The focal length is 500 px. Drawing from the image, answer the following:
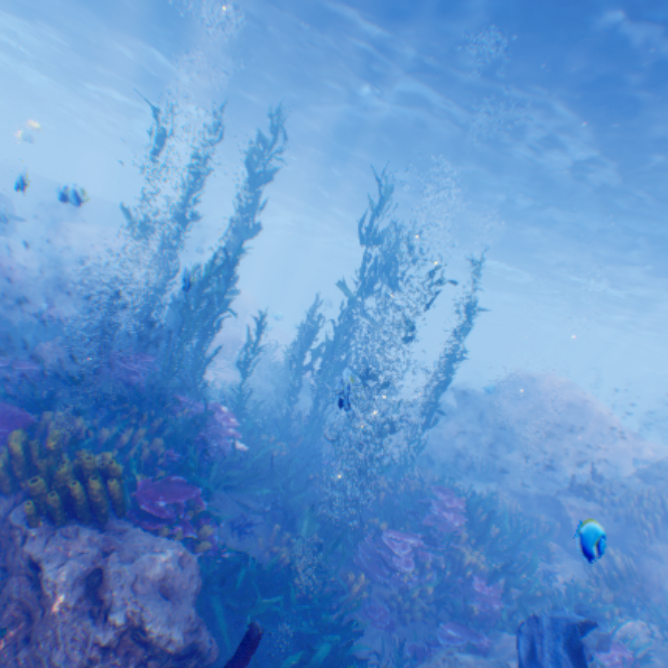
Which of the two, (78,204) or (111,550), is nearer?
(111,550)

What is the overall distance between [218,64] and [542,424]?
2106cm

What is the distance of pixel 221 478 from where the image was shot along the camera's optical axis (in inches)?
355

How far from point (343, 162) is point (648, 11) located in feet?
62.5

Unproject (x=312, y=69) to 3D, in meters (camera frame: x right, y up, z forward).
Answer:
(-0.75, 9.77, 18.98)

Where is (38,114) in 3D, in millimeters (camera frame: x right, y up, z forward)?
(-28121, 20857, 50277)

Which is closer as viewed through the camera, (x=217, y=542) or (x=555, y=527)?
(x=217, y=542)

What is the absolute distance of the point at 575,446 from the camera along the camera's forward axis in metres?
20.7

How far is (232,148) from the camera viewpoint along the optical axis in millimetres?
34605

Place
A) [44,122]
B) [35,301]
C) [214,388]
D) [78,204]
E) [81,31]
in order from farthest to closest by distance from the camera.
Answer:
[44,122]
[81,31]
[35,301]
[214,388]
[78,204]

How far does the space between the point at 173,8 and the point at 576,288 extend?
30.1m

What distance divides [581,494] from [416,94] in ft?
46.1

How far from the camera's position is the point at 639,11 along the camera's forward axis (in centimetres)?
1052

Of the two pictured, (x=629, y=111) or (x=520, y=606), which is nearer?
(x=520, y=606)

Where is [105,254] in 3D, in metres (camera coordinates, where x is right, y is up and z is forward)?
(-14.21, 4.88, 32.26)

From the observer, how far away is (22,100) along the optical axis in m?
46.4

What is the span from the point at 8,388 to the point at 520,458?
18367 millimetres

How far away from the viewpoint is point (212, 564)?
24.8ft

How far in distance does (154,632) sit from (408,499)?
7502 mm

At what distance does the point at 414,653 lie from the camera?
27.6 feet

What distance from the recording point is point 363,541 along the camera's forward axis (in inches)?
406

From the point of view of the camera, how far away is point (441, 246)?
39137mm

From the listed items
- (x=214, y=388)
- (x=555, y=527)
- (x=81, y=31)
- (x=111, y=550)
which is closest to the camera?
(x=111, y=550)
